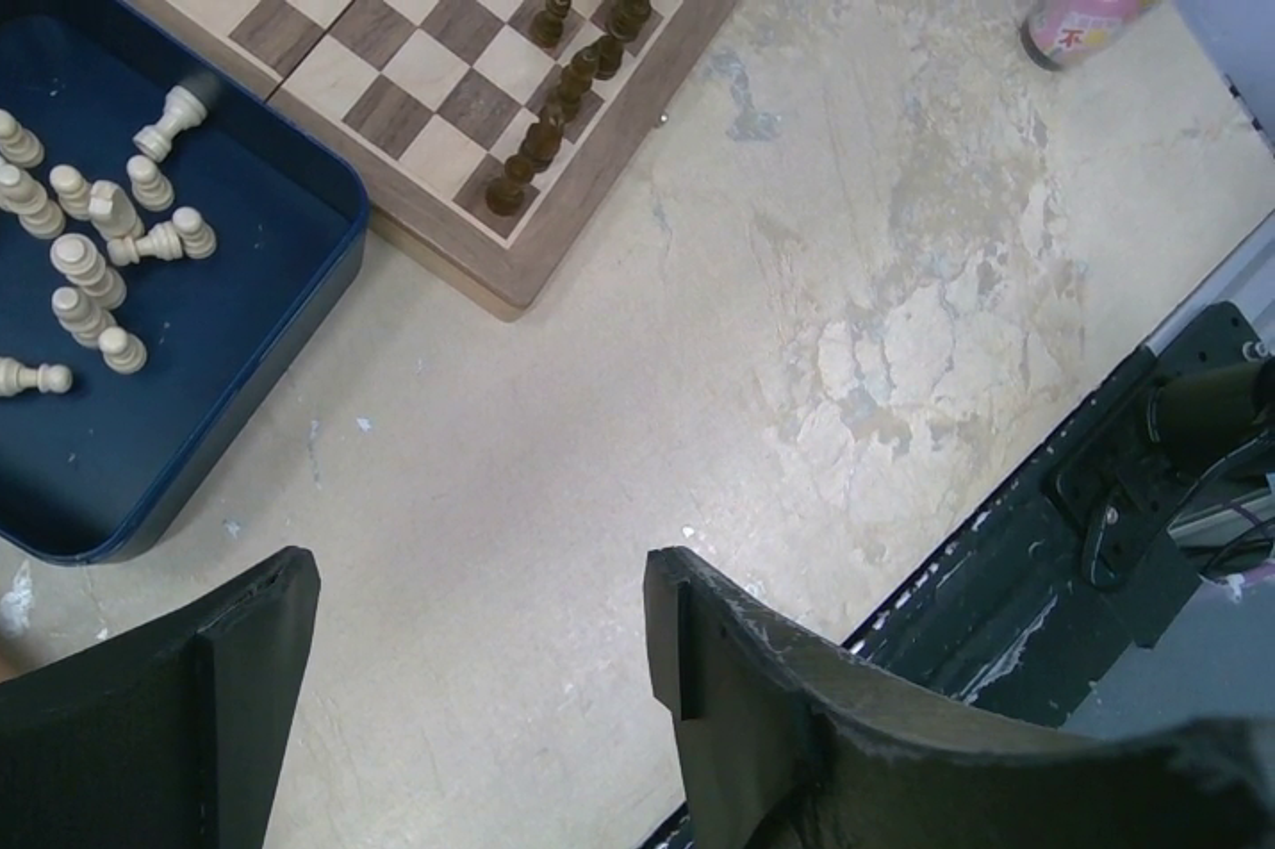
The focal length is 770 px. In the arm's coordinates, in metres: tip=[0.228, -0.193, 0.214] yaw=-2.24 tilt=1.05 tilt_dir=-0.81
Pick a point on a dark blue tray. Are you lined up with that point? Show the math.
Dark blue tray: at (75, 468)
Where the gripper would land if lowered straight down: (402, 578)
Gap right in the picture ≈ -0.135 m
Gap up in the picture ≈ 0.044 m
Picture right, in the arm's axes = (cos(yaw), sin(yaw)) = (cos(-2.24), sin(-2.24)) = (-0.620, -0.784)
Picture up, in the arm's axes = (-sin(yaw), cos(yaw)) = (0.784, -0.620)
Move = gap right * picture right + gap up * picture up = -0.135 * (-0.620, -0.784) + 0.044 * (0.784, -0.620) = (0.118, 0.079) m
New position = tip + move = (0.228, -0.193) + (0.118, 0.079) = (0.346, -0.114) m
Distance to move = sqrt(0.118^2 + 0.079^2) = 0.142 m
Lined up (within 0.02 m)? 0.142 >= 0.02, so no
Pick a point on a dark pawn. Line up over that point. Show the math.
Dark pawn: at (505, 188)
Where the gripper would land if lowered straight down: (402, 578)
Gap right in the picture ≈ 0.036 m
Gap up in the picture ≈ 0.171 m
Picture right, in the arm's axes = (cos(yaw), sin(yaw)) = (cos(-2.24), sin(-2.24)) = (-0.620, -0.784)
Picture up, in the arm's axes = (-sin(yaw), cos(yaw)) = (0.784, -0.620)
Move = gap right * picture right + gap up * picture up = 0.036 * (-0.620, -0.784) + 0.171 * (0.784, -0.620) = (0.112, -0.134) m
New position = tip + move = (0.228, -0.193) + (0.112, -0.134) = (0.340, -0.327) m
Distance to move = sqrt(0.112^2 + (-0.134)^2) = 0.175 m
Lined up to begin with (within 0.02 m)? 0.175 >= 0.02, so no
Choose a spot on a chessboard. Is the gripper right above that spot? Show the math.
Chessboard: at (411, 81)
Where the gripper would land if lowered straight down: (402, 578)
Gap right in the picture ≈ -0.008 m
Gap up in the picture ≈ 0.222 m
Picture right, in the arm's axes = (cos(yaw), sin(yaw)) = (cos(-2.24), sin(-2.24)) = (-0.620, -0.784)
Picture up, in the arm's axes = (-sin(yaw), cos(yaw)) = (0.784, -0.620)
Move = gap right * picture right + gap up * picture up = -0.008 * (-0.620, -0.784) + 0.222 * (0.784, -0.620) = (0.179, -0.131) m
New position = tip + move = (0.228, -0.193) + (0.179, -0.131) = (0.407, -0.324) m
Distance to move = sqrt(0.179^2 + (-0.131)^2) = 0.222 m
Lined up (within 0.02 m)? 0.222 >= 0.02, so no
